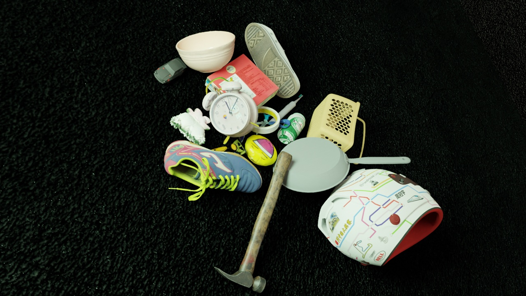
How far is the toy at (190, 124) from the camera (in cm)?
91.0
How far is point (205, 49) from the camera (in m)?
0.941
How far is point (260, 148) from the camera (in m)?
0.975
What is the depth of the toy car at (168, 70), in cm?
93.8
